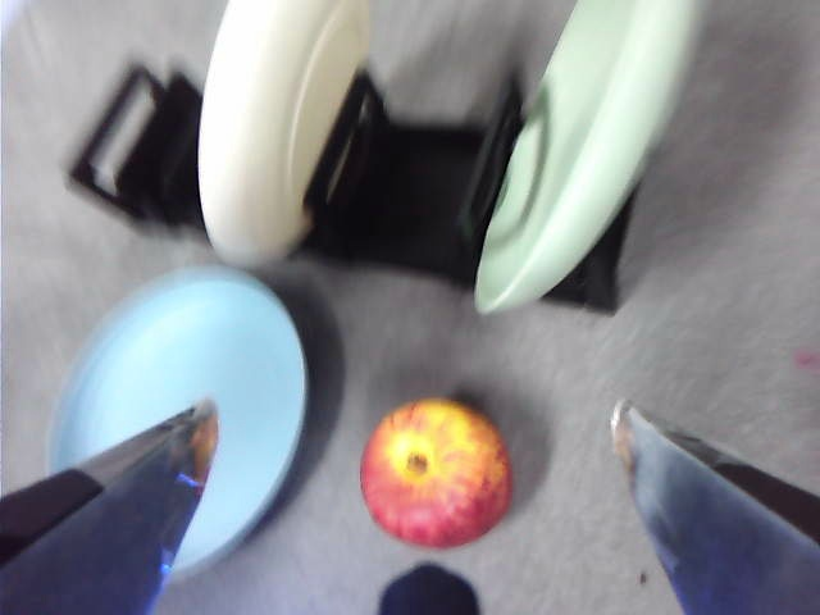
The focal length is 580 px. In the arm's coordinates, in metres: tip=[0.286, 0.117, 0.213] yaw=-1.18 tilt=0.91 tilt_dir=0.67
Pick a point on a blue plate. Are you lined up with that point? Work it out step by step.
Blue plate: at (203, 333)
Spot straight below the gripper: (541, 528)
Gap right in the image ≈ -0.231 m
Gap up in the image ≈ 0.140 m
Image right, in the arm's axes = (cos(yaw), sin(yaw)) = (cos(-1.18), sin(-1.18)) = (0.381, -0.925)
Image up, in the arm's axes = (-sin(yaw), cos(yaw)) = (0.925, 0.381)
Move = gap right × image right + gap up × image up = -0.231 × (0.381, -0.925) + 0.140 × (0.925, 0.381) = (0.041, 0.267) m
Goal = tip + move = (0.286, 0.117) + (0.041, 0.267) = (0.327, 0.384) m
Length of the move = √(0.041² + 0.267²) = 0.270 m
Lined up (within 0.02 m)? 0.270 ≥ 0.02, so no
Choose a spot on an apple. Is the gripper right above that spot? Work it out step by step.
Apple: at (437, 474)
Spot straight below the gripper: (541, 528)
Gap right in the image ≈ -0.036 m
Gap up in the image ≈ 0.016 m
Image right, in the arm's axes = (cos(yaw), sin(yaw)) = (cos(-1.18), sin(-1.18)) = (0.381, -0.925)
Image up, in the arm's axes = (-sin(yaw), cos(yaw)) = (0.925, 0.381)
Move = gap right × image right + gap up × image up = -0.036 × (0.381, -0.925) + 0.016 × (0.925, 0.381) = (0.001, 0.039) m
Goal = tip + move = (0.286, 0.117) + (0.001, 0.039) = (0.287, 0.156) m
Length of the move = √(0.001² + 0.039²) = 0.039 m
Lined up (within 0.02 m)? 0.039 ≥ 0.02, so no
